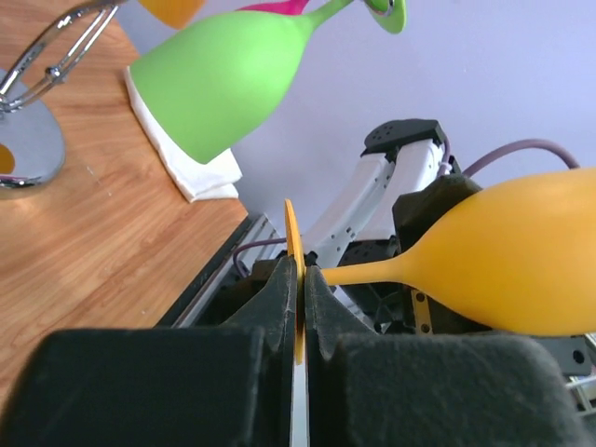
Q1. I want to know how far the spot at [208, 32] is from the camera.
A) 214.5 cm B) 100.8 cm C) 47.4 cm D) 22.3 cm
A1. D) 22.3 cm

Q2. distance from camera to the spot at [340, 209]?
A) 89.8 cm B) 294.1 cm C) 162.5 cm D) 49.7 cm
A2. D) 49.7 cm

Q3. I need to know: is the spot at [341, 69] nearer the camera than the spot at [66, 138] is?
A) Yes B) No
A3. B) No

Q4. Can you tell how far the spot at [578, 134] is from the camera?
A) 97.0 cm B) 64.9 cm C) 145.0 cm
A4. B) 64.9 cm

